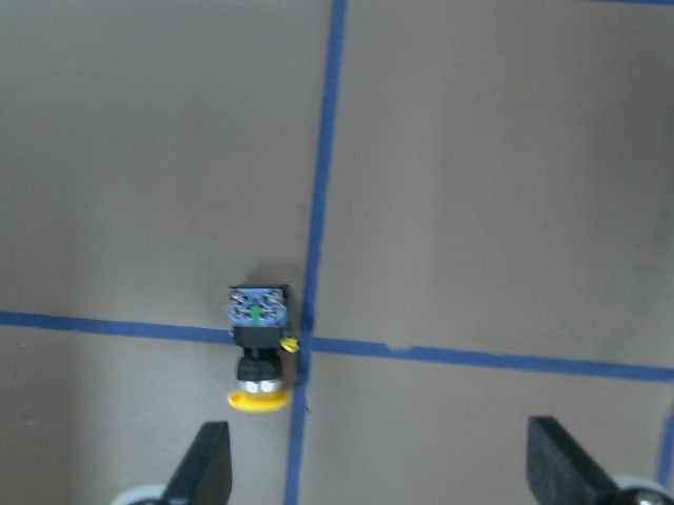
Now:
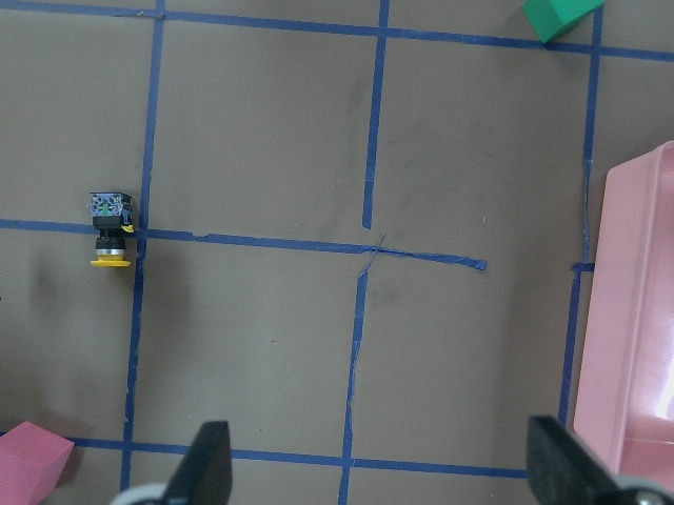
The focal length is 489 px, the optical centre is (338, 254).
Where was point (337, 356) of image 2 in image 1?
out of view
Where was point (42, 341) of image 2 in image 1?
out of view
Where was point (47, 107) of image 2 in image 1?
[153, 140]
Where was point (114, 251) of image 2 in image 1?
[267, 385]
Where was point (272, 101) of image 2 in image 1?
[527, 125]
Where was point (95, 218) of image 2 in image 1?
[238, 329]
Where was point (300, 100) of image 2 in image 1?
[576, 122]
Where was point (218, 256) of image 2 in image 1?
[429, 382]
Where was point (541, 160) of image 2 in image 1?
out of view
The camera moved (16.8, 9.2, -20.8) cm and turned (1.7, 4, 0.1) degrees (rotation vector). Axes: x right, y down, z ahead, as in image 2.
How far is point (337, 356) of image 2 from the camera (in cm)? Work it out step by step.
In image 1: out of view, so can't triangulate
Estimated depth ≈ 53.6 cm
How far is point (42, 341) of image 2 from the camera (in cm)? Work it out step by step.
In image 1: out of view, so can't triangulate
Estimated depth ≈ 53.3 cm
